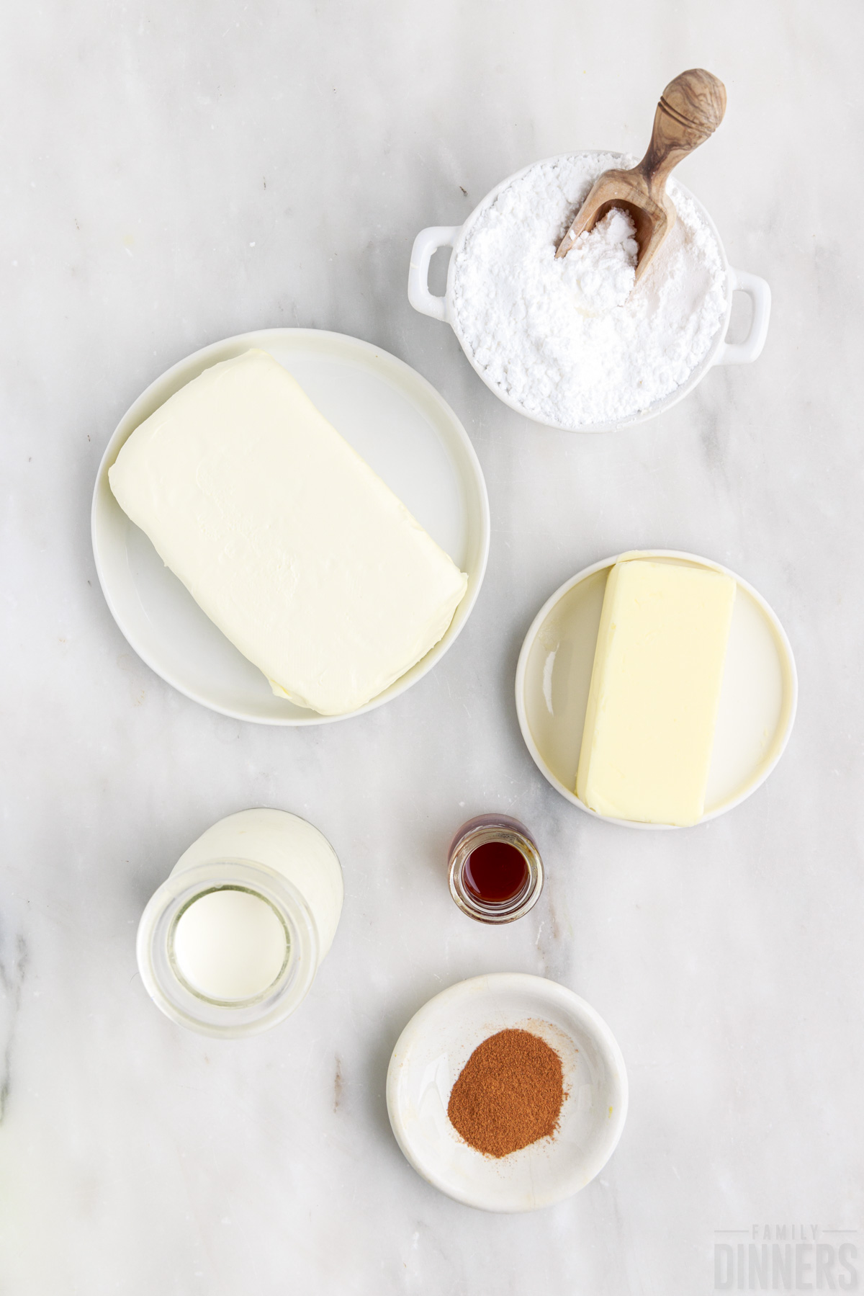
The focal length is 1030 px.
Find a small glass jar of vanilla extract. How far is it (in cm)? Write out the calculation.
Position in the image: (495, 869)
Edge pixels: (487, 814), (502, 921)
Span in the image = √((502 − 487)² + (921 − 814)²) = 108 px
Real span ≈ 3.9 cm
Depth = focal length × real span ÷ span in the image = 1030 × 3.9 ÷ 108 = 37.2 cm
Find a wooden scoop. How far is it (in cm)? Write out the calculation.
Position in the image: (654, 168)
Edge pixels: (567, 254), (711, 76)
Span in the image = √((711 − 567)² + (254 − 76)²) = 229 px
Real span ≈ 7.2 cm
Depth = focal length × real span ÷ span in the image = 1030 × 7.2 ÷ 229 = 32.4 cm
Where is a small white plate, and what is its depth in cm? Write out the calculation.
Position in the image: (387, 449)
Edge pixels: (135, 647), (438, 398)
Span in the image = √((438 − 135)² + (647 − 398)²) = 392 px
Real span ≈ 13.9 cm
Depth = focal length × real span ÷ span in the image = 1030 × 13.9 ÷ 392 = 36.5 cm
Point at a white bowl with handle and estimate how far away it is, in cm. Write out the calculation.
Position in the image: (659, 405)
Edge pixels: (408, 271), (763, 343)
Span in the image = √((763 − 408)² + (343 − 271)²) = 362 px
Real span ≈ 12.2 cm
Depth = focal length × real span ÷ span in the image = 1030 × 12.2 ÷ 362 = 34.7 cm
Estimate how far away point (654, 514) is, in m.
0.391
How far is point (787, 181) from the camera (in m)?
0.392
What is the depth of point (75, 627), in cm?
38.5
